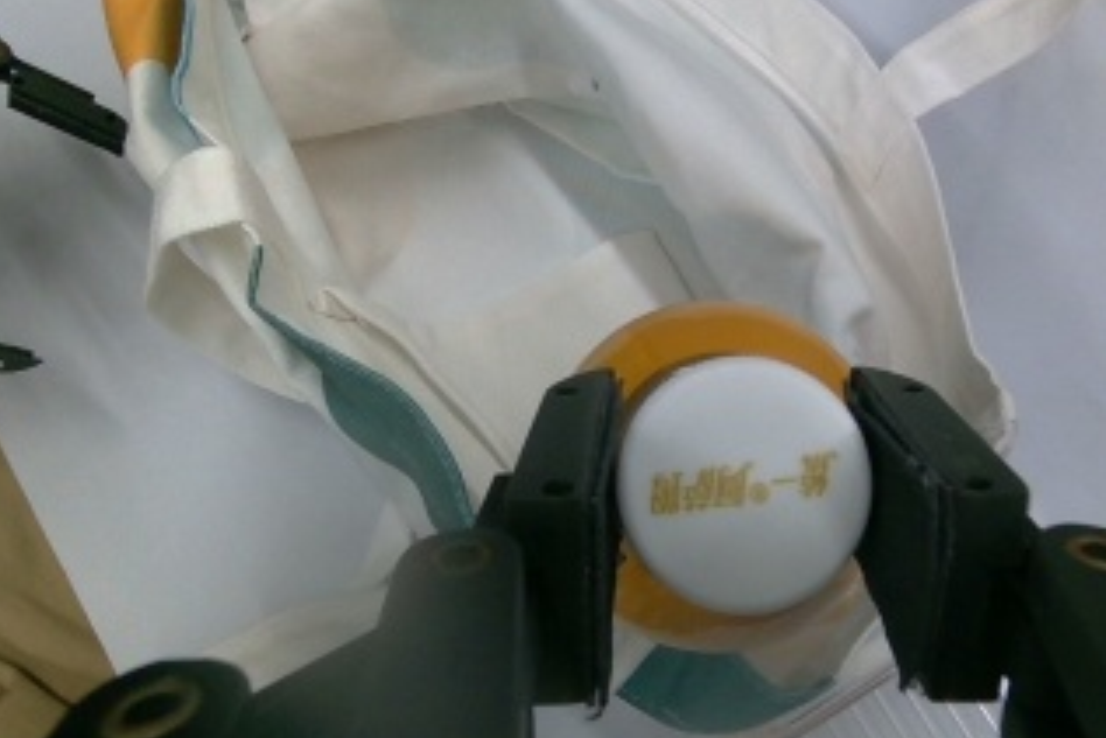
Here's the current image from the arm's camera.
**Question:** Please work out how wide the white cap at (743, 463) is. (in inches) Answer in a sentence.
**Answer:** Side to side, the width of the white cap at (743, 463) is about 1.1 inches.

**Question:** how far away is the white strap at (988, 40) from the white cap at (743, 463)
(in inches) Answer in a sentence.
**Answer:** From the white cap at (743, 463) to the white strap at (988, 40) it is 8.1 inches.

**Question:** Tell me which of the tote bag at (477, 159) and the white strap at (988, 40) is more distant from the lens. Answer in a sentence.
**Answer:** Checking the tote bag at (477, 159) against the white strap at (988, 40), the farther from the camera turns out to be the tote bag.

